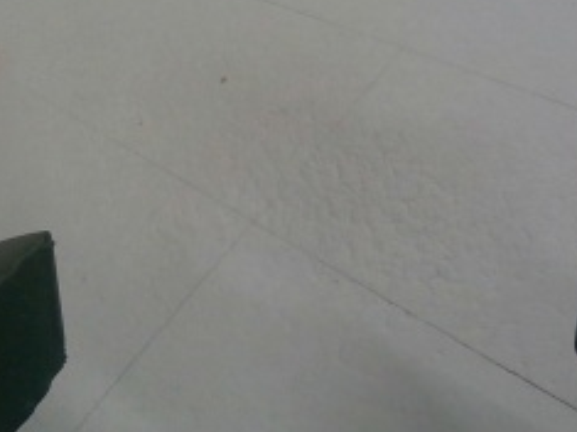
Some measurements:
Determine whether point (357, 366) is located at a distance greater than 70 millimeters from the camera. yes
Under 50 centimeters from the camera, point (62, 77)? yes
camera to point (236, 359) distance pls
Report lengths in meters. ~0.149 meters
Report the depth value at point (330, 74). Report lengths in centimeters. ~20.4 centimeters
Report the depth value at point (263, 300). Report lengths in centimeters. ~15.7 centimeters
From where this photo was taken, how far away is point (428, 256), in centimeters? ~16.0 centimeters
